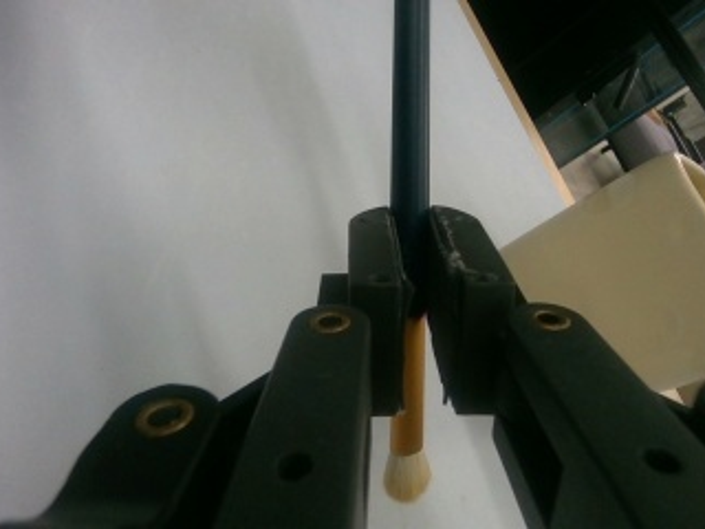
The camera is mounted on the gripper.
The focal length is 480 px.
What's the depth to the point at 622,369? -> ~62 mm
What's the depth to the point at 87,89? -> ~164 mm
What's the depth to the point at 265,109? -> ~216 mm
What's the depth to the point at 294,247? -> ~187 mm
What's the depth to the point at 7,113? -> ~143 mm
